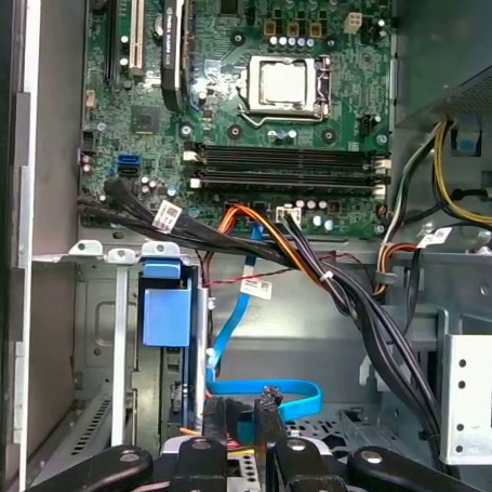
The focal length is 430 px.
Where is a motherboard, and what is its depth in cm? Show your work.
Position in the image: (233, 94)
Opposite edges: (84, 107), (389, 111)
Apparent size = √((389 − 84)² + (111 − 107)²) = 305 px
True size ≈ 24.2 cm
Distance from the camera = focal length × true size ÷ apparent size = 430 × 24.2 ÷ 305 = 34.1 cm
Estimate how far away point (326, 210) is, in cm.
33.8
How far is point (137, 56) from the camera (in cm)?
32.3
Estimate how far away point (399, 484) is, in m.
0.10
